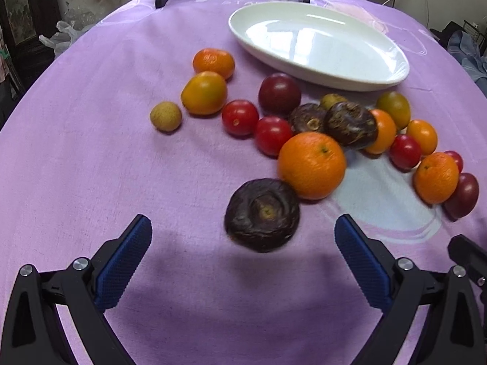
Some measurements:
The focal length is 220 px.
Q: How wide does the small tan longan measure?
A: 1in
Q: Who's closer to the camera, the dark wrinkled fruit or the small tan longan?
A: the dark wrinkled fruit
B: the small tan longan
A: A
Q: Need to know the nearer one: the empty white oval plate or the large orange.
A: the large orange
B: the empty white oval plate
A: A
